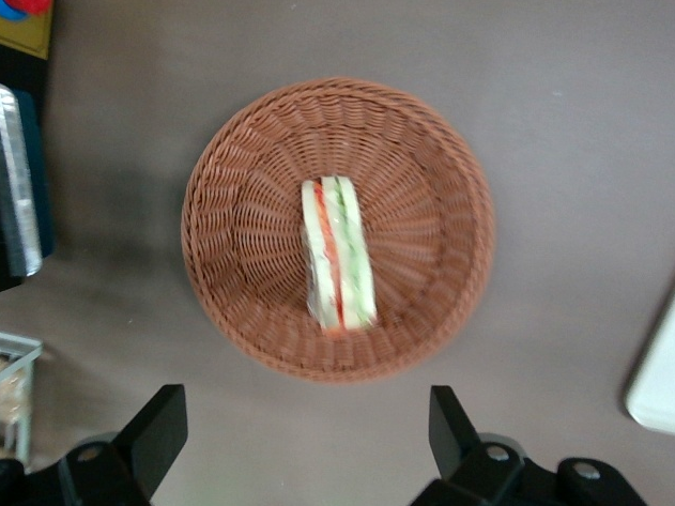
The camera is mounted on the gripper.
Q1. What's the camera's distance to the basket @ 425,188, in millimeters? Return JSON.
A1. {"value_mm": 419}

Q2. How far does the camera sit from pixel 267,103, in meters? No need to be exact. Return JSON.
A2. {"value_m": 0.37}

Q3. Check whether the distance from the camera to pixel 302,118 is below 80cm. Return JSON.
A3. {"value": true}

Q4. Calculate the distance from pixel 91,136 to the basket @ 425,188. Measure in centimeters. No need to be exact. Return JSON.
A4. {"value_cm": 35}

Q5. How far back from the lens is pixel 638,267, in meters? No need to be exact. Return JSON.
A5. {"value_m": 0.44}

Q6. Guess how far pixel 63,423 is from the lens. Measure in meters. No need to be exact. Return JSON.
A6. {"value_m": 0.51}

